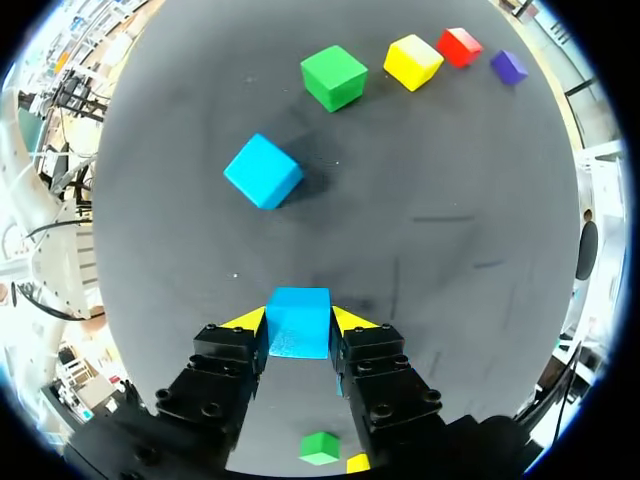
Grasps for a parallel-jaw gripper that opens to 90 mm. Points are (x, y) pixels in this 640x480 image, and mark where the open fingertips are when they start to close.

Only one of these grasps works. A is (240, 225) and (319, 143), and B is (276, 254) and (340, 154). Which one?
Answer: A

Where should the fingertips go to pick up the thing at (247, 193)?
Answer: [[243, 228], [310, 134]]

